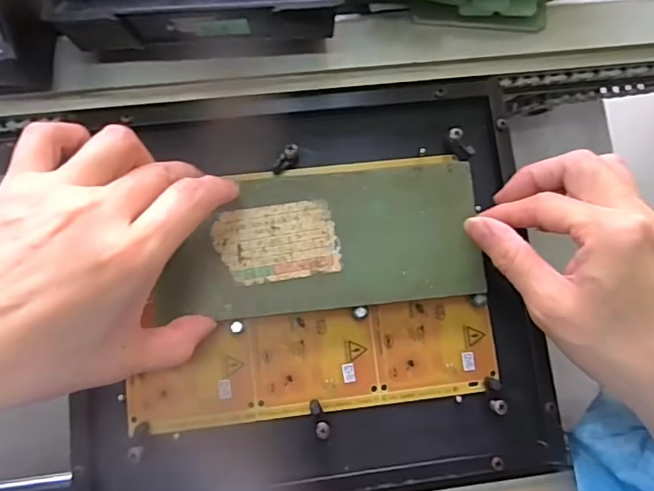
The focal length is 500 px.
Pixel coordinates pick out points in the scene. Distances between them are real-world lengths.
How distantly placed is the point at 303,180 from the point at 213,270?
7.3 cm

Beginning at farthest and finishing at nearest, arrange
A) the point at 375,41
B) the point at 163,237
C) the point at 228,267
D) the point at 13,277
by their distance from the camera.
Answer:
the point at 375,41 → the point at 228,267 → the point at 163,237 → the point at 13,277

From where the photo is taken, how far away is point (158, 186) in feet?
0.765

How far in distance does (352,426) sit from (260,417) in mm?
52

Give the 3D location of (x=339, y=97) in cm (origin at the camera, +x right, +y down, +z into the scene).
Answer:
(0.8, -9.4, 31.9)

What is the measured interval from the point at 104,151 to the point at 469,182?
200 mm

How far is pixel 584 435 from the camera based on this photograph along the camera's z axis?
0.922ft

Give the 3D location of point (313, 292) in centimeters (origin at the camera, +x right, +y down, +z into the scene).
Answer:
(-0.8, 2.7, 28.5)

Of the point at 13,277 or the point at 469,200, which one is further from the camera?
the point at 469,200

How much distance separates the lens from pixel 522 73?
0.333m

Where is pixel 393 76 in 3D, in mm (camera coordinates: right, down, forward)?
(42, -107, 318)

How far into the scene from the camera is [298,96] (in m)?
0.318

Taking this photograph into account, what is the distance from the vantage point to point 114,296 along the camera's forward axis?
19.9 cm

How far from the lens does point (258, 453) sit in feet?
0.916

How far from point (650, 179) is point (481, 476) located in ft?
2.197

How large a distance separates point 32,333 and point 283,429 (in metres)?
0.147

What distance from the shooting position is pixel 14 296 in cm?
18.7

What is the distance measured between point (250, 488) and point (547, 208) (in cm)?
21.8

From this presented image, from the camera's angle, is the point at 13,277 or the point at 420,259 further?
the point at 420,259

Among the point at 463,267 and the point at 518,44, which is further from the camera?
the point at 518,44

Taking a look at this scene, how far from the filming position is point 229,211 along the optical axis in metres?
0.287

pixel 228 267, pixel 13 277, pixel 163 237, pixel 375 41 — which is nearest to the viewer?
pixel 13 277

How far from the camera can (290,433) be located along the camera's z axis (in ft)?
0.930
